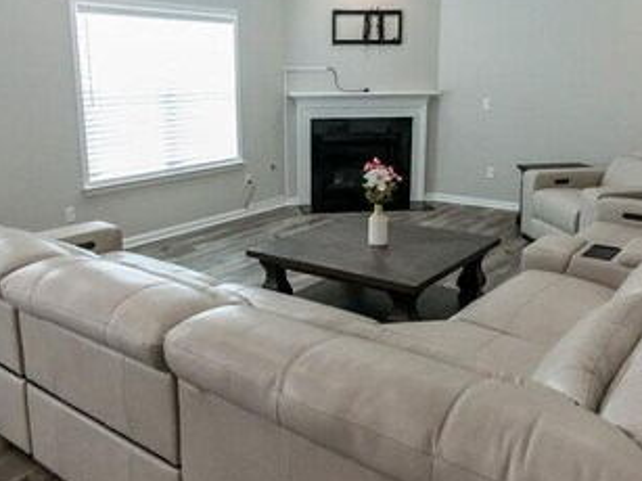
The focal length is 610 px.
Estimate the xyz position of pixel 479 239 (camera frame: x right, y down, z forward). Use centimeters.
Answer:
(96, -2, 376)

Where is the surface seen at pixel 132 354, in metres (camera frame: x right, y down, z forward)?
(-0.50, 0.30, 1.62)

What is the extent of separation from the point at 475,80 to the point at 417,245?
3358 millimetres

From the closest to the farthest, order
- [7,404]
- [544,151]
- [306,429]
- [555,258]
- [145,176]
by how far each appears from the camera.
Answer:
[306,429], [7,404], [555,258], [145,176], [544,151]

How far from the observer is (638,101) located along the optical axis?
554 cm

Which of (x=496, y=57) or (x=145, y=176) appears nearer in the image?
(x=145, y=176)

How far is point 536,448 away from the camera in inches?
40.0

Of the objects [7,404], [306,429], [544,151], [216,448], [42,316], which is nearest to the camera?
[306,429]

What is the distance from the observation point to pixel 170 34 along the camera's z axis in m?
5.13

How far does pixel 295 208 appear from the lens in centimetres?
655

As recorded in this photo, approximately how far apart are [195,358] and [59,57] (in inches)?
145

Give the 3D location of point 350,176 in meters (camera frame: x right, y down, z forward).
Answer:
(0.30, -0.70, 6.56)

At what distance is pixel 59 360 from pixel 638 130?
540 centimetres

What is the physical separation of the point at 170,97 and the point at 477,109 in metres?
3.20

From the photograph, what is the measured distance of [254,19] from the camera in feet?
19.3

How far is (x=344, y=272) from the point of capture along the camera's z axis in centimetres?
323

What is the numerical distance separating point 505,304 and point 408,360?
4.83 ft

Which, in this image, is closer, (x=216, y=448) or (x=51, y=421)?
(x=216, y=448)

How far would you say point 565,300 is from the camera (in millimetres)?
2670

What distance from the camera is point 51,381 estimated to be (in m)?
1.97

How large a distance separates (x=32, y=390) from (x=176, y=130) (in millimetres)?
3615

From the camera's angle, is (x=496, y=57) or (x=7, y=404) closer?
(x=7, y=404)

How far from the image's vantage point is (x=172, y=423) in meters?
1.62
